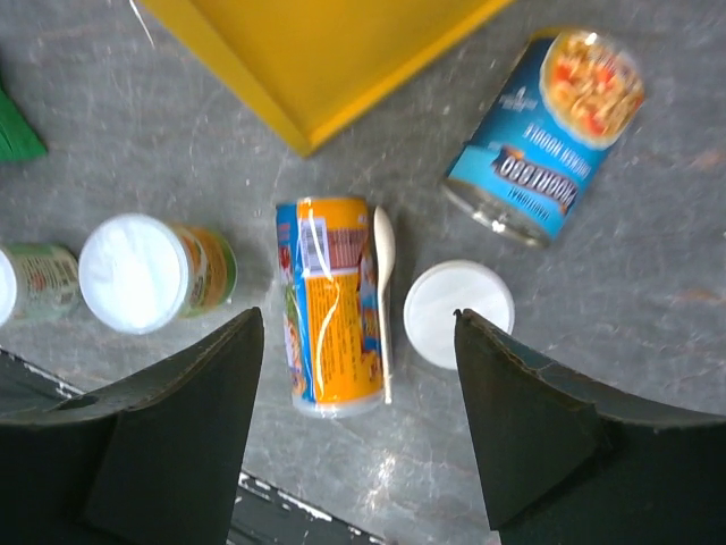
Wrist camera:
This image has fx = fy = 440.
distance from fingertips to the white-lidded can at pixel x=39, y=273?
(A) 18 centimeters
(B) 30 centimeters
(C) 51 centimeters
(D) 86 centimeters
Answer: B
